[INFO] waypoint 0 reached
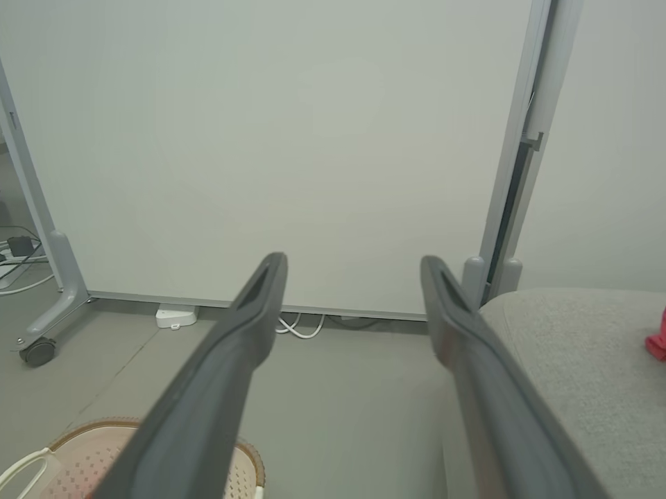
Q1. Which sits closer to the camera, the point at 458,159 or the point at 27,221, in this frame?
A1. the point at 458,159

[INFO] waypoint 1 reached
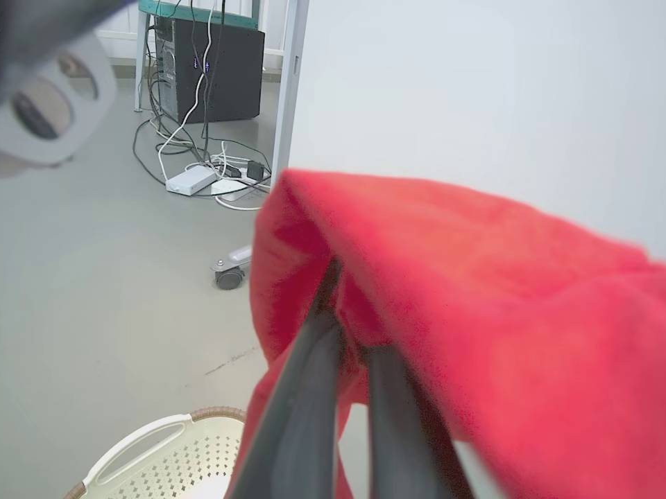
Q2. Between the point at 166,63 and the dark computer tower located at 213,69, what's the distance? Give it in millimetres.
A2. approx. 197mm

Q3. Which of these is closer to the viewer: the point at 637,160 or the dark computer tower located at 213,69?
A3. the point at 637,160

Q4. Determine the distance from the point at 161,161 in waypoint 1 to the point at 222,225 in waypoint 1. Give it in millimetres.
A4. approx. 509mm

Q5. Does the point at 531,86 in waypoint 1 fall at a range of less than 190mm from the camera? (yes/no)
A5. no

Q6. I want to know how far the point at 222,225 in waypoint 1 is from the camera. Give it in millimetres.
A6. approx. 1073mm

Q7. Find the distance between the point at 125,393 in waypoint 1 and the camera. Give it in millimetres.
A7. approx. 598mm

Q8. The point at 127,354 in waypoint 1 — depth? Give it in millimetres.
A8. approx. 658mm

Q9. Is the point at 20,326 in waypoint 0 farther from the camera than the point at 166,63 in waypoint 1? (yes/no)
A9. no

